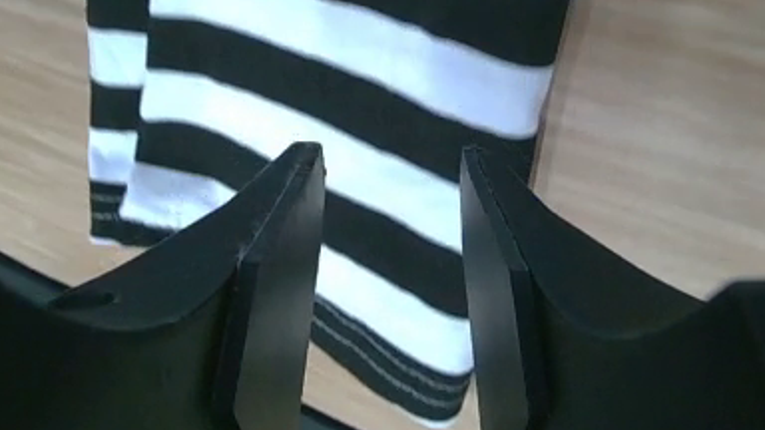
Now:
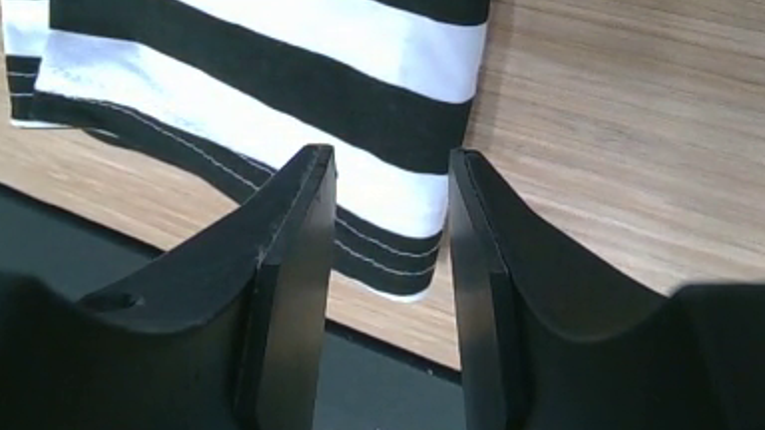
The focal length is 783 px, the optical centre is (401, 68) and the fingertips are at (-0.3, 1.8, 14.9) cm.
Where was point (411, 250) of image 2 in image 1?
[446, 382]
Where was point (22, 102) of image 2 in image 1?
[104, 223]
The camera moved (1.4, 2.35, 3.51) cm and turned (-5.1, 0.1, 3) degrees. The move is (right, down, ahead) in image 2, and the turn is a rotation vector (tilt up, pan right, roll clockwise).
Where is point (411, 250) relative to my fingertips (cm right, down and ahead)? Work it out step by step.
Same point in image 1: (446, 382)
Lens distortion: small
Without the rotation = (446, 382) rotated by (5.1, -0.1, -3) degrees = (457, 301)
Disparity in y = 301 - 250 = 51 px
Pixels from centre = 301 - 68 = 233 px
Depth = (focal length * move down - pixels from centre * move ahead) / disparity = (783 * 2.35 - 233 * 3.51) / 51 = (1840.05 - 817.83) / 51 = 1022.22 / 51 = 20.0 cm
Right of the camera = (x - centre x) * depth / focal length = (411 - 401) * 20.0 / 783 = 0.3 cm
Down from the camera = (y - centre y) * depth / focal length = (250 - 68) * 20.0 / 783 = 4.6 cm
From the fingertips = (right, down, depth) - fingertips = (0.3, 4.6, 20.0) - (-0.3, 1.8, 14.9) = (0.6, 2.8, 5.1) cm
Between the fingers? no
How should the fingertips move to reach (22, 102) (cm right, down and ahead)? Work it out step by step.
Same point in image 1: (104, 223)
Lens distortion: small
Without the rotation = (104, 223) rotated by (5.1, -0.1, -3) degrees = (113, 167)
Disparity in x = 113 - 22 = 91 px
Pixels from centre = 113 - 401 = -288 px
Depth = (focal length * move right - pixels from centre * move ahead) / disparity = (783 * 1.4 - (-288) * 3.51) / 91 = (1096.2 - (-1010.88)) / 91 = 2107.08 / 91 = 23.2 cm
Right of the camera = (x - centre x) * depth / focal length = (22 - 401) * 23.2 / 783 = -11.2 cm
Down from the camera = (y - centre y) * depth / focal length = (102 - 68) * 23.2 / 783 = 1.0 cm
From the fingertips = (right, down, depth) - fingertips = (-11.2, 1.0, 23.2) - (-0.3, 1.8, 14.9) = (-10.9, -0.8, 8.3) cm
Between the fingers? no
